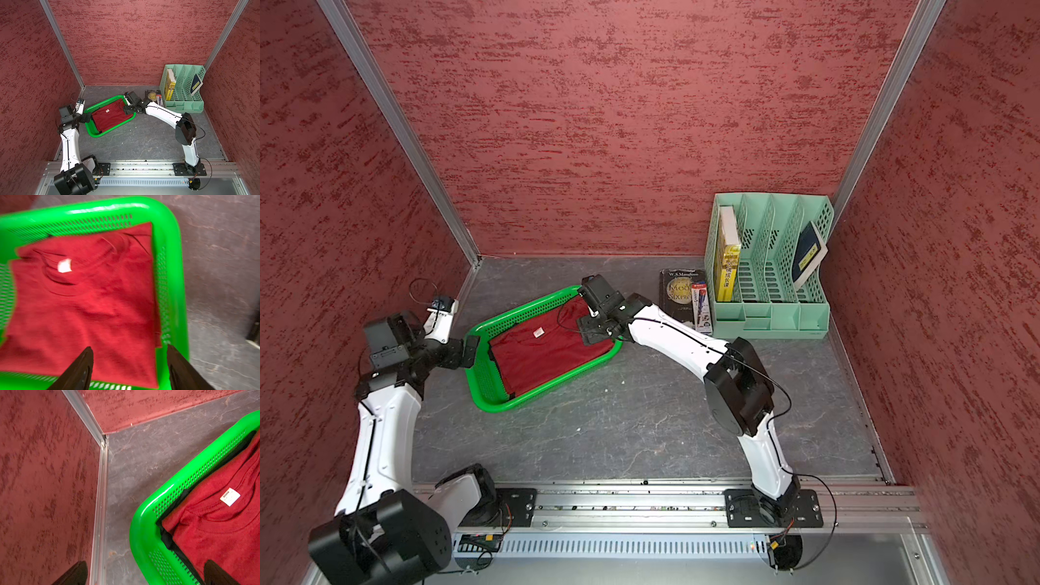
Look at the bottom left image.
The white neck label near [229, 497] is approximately 28 millimetres in width.
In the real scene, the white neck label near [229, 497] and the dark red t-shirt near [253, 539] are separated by 73 millimetres, point to point.
